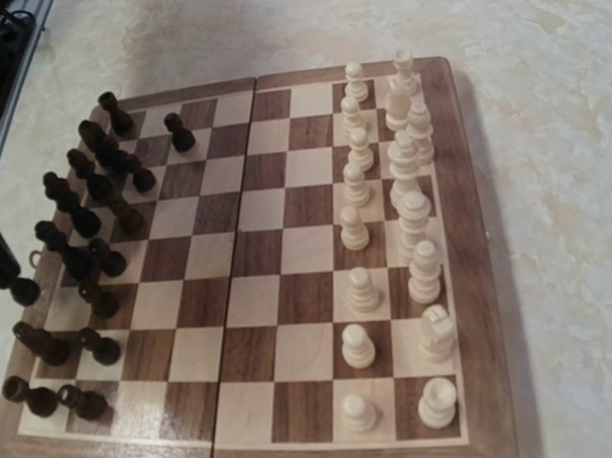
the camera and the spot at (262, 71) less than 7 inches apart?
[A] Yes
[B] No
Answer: B
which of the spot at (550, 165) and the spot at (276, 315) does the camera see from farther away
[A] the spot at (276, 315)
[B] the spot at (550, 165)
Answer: B
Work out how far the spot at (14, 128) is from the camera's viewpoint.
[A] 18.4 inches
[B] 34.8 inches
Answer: A
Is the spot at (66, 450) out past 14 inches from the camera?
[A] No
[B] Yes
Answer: A
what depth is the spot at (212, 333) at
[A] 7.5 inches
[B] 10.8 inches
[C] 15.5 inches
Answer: B
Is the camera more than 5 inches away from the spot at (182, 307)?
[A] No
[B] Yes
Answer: B
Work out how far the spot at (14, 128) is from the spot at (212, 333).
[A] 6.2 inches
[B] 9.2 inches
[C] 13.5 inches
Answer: C
